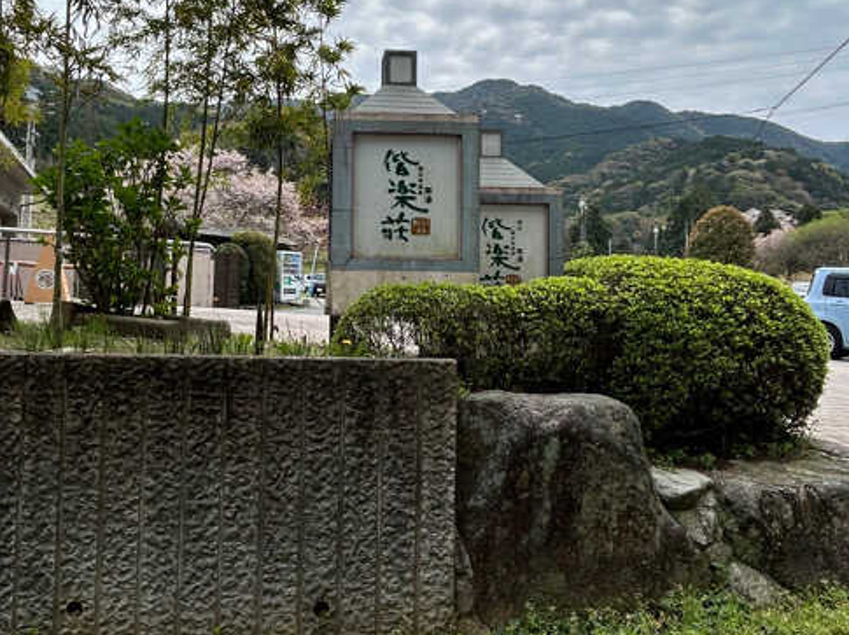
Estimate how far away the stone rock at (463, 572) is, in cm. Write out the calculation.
Edge pixels: (459, 533), (459, 619)
Physical span ≈ 35.1 cm
Apparent span = 619 - 533 = 86 px
Focal length ≈ 780 px
Distance from the camera = focal length × physical span / apparent span = 780 × 35.1 / 86 = 318.3 cm
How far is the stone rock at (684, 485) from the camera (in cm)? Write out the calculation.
Edge pixels: (653, 485), (711, 485)
Physical span ≈ 26.0 cm
Apparent span = 711 - 653 = 58 px
Distance from the camera = focal length × physical span / apparent span = 780 × 26.0 / 58 = 349.7 cm
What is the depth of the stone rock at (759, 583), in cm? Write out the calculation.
Edge pixels: (727, 566), (787, 601)
Physical span ≈ 30.1 cm
Apparent span = √((787 - 727)² + (601 - 566)²) = 69 px
Distance from the camera = focal length × physical span / apparent span = 780 × 30.1 / 69 = 340.3 cm
